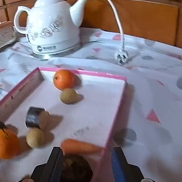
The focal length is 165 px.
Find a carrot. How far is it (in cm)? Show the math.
Location: (80, 146)
Edge pixels: (60, 146), (104, 148)
Span in the image = √((104 - 60)² + (148 - 146)²) = 44 px
Real span ≈ 5.5 cm
Distance = focal length × real span / span in the image = 165 × 5.5 / 44 = 20.6 cm
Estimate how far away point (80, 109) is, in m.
0.27
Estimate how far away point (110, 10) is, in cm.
43.6
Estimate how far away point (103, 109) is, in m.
0.26
